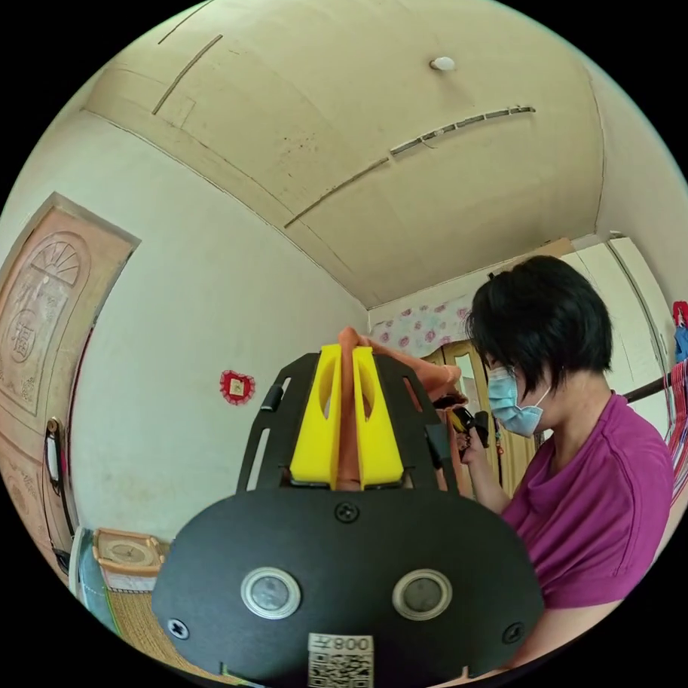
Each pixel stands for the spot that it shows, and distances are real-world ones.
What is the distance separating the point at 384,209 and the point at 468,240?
1214 mm

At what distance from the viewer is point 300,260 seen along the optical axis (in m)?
2.598

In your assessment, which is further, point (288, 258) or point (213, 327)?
point (288, 258)

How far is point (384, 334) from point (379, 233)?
133.1cm

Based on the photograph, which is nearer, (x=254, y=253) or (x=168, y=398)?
(x=168, y=398)

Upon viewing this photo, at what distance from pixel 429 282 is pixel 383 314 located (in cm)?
95.7

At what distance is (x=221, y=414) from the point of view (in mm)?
1382

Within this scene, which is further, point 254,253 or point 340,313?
point 340,313

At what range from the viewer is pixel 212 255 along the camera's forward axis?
5.201 ft

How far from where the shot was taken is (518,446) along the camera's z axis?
5.148ft

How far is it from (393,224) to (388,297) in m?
1.470

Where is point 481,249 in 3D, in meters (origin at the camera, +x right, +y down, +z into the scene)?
(1.915, -1.339, 2.439)

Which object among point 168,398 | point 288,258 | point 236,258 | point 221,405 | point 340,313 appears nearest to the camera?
point 168,398

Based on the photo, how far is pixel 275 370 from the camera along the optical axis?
1919 millimetres

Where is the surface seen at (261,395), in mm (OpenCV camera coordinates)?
(-718, 448, 1731)

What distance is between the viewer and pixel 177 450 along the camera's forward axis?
1031 millimetres

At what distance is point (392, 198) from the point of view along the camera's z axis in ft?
6.376

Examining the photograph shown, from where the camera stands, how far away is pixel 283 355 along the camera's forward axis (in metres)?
2.052

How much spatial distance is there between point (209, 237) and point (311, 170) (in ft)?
3.835

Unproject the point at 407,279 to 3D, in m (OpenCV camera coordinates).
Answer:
(0.988, -1.008, 3.151)

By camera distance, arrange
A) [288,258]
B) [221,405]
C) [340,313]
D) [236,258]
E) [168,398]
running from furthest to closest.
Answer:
[340,313], [288,258], [236,258], [221,405], [168,398]

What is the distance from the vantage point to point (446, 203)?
1.900 meters

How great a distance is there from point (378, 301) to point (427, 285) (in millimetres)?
908
